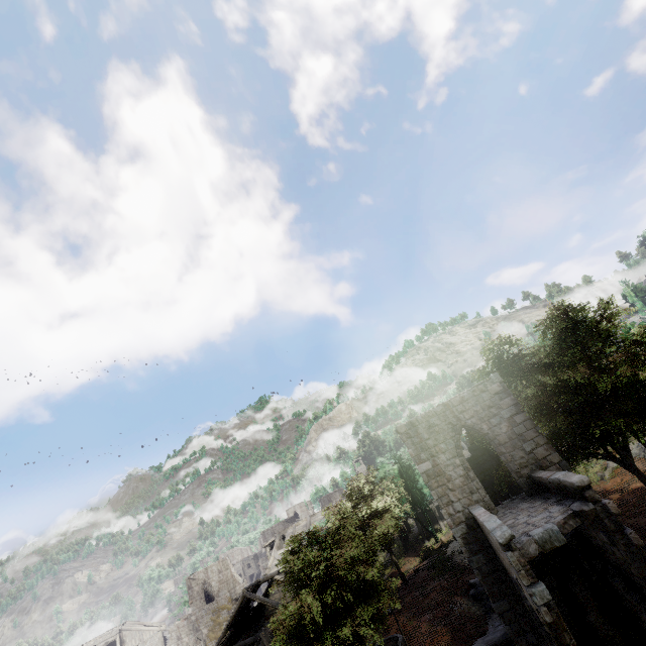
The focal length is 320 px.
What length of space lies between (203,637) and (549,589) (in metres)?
49.2

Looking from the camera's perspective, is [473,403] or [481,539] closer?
[481,539]

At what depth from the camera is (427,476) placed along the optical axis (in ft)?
52.4

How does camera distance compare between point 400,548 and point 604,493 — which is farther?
point 400,548

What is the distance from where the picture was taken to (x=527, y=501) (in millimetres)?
14156

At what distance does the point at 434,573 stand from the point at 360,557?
13486mm

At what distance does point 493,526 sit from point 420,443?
645 cm

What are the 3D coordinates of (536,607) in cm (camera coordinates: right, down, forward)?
(604, 803, 913)

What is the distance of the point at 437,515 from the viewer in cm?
3603

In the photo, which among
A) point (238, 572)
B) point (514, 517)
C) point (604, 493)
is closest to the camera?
point (514, 517)

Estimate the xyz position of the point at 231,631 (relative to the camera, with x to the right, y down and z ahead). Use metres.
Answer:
(-7.58, 25.60, 26.81)

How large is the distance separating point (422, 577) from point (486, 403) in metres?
16.6

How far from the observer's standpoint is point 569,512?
10.4 m

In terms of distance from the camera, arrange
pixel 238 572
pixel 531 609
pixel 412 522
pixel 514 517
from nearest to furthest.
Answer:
1. pixel 531 609
2. pixel 514 517
3. pixel 412 522
4. pixel 238 572

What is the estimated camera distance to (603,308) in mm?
18000

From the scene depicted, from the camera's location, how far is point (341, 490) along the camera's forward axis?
72000mm

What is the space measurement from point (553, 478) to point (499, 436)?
149 inches

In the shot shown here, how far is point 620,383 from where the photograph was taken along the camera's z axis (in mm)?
13742

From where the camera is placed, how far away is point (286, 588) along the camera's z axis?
49.0ft

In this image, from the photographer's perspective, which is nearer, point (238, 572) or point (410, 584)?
point (410, 584)

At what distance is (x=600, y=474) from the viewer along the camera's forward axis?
76.8 ft

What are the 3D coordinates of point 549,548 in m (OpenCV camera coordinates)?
(6.78, 6.75, 9.66)

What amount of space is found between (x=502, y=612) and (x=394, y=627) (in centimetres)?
1017
